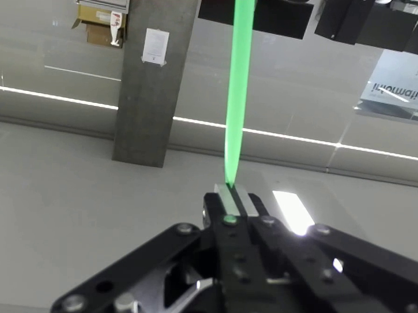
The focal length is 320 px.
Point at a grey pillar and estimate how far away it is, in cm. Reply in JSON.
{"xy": [148, 110], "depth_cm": 327.4}
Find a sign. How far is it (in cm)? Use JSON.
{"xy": [415, 82], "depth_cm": 392.5}
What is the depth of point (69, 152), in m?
3.49
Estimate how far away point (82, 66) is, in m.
3.56
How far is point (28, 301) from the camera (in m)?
1.90
